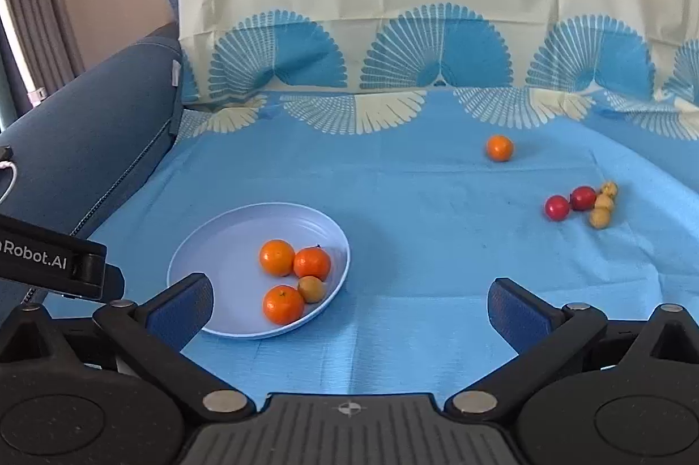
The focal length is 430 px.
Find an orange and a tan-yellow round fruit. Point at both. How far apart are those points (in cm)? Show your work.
Orange: pixel (275, 255), depth ≈ 42.0 cm
Tan-yellow round fruit: pixel (310, 286), depth ≈ 39.2 cm
Gap in the image plane ≈ 4.5 cm
Depth gap = 42.0 - 39.2 = 2.8 cm
Distance = √(gap in the image plane² + depth gap²) = √(4.5² + 2.8²) = 5.3 cm
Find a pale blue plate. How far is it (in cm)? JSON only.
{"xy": [221, 250], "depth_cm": 46.4}
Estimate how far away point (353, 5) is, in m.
0.68
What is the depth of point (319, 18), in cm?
69.6
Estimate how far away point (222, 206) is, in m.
0.54
